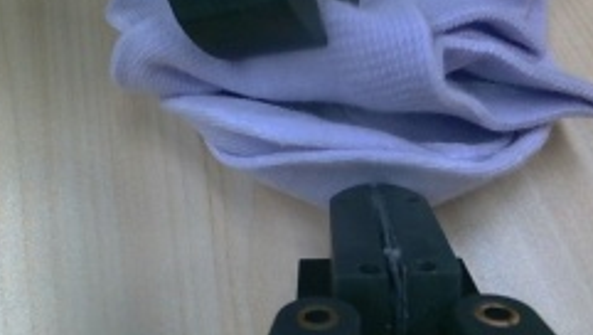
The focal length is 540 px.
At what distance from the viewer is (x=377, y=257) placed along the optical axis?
72 millimetres

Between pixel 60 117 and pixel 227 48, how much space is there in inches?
2.67

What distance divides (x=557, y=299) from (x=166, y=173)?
0.09 meters

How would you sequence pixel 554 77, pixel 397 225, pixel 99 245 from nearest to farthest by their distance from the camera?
pixel 397 225 < pixel 554 77 < pixel 99 245

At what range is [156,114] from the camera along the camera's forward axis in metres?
0.14

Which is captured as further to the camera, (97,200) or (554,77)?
(97,200)

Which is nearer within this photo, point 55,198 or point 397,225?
point 397,225

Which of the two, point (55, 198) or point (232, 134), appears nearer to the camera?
point (232, 134)

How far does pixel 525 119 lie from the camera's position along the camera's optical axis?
103 millimetres

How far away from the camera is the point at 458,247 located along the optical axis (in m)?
0.11

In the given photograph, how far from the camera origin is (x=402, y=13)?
0.297ft

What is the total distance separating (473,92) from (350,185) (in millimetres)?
37

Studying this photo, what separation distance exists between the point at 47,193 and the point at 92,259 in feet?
0.07

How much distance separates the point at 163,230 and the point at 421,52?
0.07m

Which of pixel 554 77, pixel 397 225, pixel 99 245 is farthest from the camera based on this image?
pixel 99 245

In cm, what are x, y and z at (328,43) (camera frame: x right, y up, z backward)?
(0.6, 2.1, -9.3)

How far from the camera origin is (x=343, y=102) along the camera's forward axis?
0.324 feet

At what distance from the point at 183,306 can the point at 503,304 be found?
0.07 metres

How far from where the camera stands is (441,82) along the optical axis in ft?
0.29

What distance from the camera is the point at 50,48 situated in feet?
0.50

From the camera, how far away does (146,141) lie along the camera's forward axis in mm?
134

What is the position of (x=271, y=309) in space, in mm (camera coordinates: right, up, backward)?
(-5, -30, -111)

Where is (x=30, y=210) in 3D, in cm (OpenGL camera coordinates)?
(-6.2, -1.0, -12.8)
